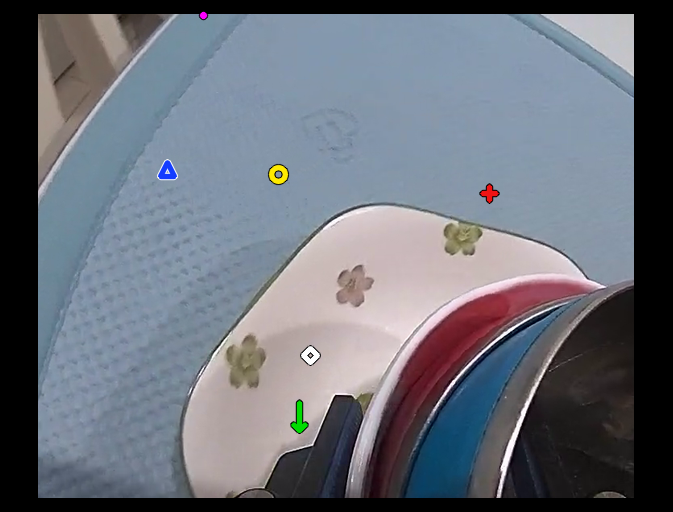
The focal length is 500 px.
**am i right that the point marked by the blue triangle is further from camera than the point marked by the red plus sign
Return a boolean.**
false

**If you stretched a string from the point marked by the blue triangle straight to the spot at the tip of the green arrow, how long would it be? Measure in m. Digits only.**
0.130

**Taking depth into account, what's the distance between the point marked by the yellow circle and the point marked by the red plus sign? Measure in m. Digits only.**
0.117

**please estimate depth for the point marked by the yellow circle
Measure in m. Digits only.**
0.229

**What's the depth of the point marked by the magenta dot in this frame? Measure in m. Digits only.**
0.259

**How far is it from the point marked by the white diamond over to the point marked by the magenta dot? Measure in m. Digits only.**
0.211

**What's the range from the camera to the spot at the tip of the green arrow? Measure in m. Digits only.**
0.149

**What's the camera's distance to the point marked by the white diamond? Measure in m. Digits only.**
0.160

